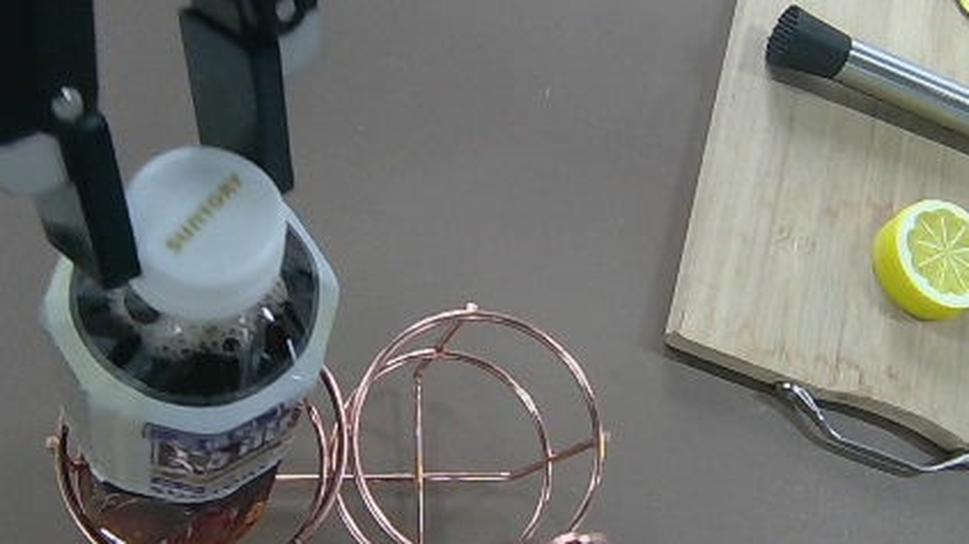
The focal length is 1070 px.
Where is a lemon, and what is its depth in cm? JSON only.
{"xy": [933, 251], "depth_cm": 54.2}
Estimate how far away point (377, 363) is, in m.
0.464
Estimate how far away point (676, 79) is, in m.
0.577
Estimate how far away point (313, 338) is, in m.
0.275
